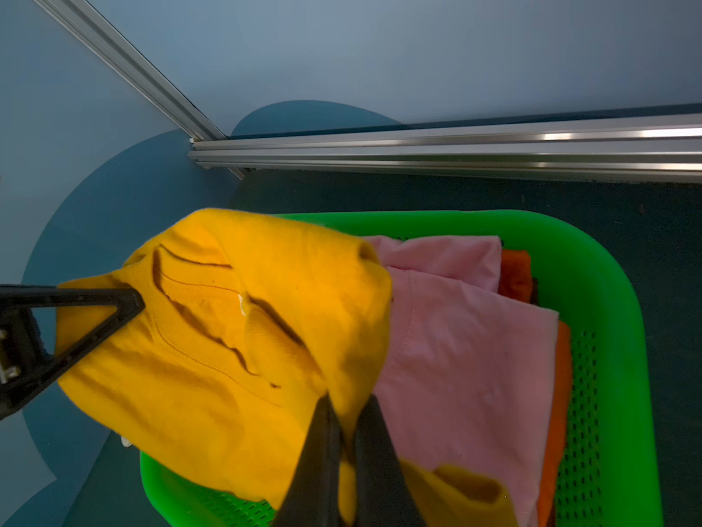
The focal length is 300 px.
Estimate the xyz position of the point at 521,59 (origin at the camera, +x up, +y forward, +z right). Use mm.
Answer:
(155, 245, 138)

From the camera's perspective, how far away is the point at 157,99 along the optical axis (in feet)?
1.39

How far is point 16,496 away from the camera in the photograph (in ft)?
1.27

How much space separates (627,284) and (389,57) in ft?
0.84

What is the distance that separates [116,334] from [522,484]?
26.4cm

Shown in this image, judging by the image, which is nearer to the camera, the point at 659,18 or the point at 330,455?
the point at 330,455

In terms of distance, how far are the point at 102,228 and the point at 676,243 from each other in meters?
0.65

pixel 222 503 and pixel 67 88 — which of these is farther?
pixel 67 88

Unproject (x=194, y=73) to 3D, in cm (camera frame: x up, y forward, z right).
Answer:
(25.0, 39.6, -22.2)

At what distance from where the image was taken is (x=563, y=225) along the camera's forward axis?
0.20 metres

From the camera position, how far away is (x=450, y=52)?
26.1cm

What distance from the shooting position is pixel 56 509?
0.43 metres

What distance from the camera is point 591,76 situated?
23.7cm

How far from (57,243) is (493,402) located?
538mm

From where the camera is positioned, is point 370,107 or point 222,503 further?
point 370,107

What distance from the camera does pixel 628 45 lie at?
213 millimetres

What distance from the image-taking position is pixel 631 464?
155mm

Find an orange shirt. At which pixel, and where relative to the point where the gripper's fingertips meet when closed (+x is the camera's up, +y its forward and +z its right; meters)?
(515, 273), offset (0.042, 0.121, 0.121)
